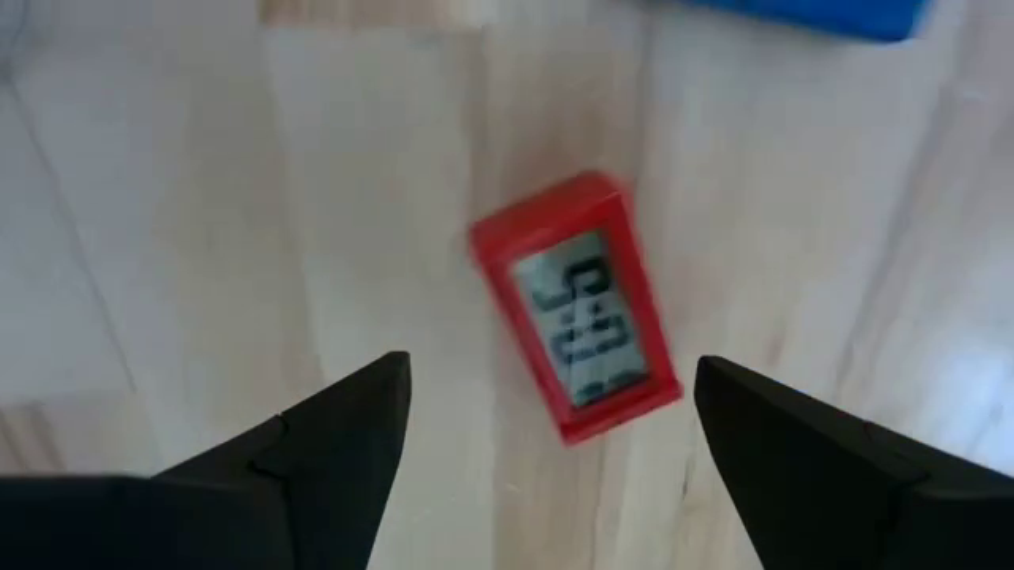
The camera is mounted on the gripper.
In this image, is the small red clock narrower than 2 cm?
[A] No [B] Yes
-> A
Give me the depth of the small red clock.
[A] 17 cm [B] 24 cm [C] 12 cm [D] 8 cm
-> C
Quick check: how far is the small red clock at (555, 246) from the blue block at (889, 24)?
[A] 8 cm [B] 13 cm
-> A
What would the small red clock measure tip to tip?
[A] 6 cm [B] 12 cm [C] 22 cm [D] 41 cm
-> A
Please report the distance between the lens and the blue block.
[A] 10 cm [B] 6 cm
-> A
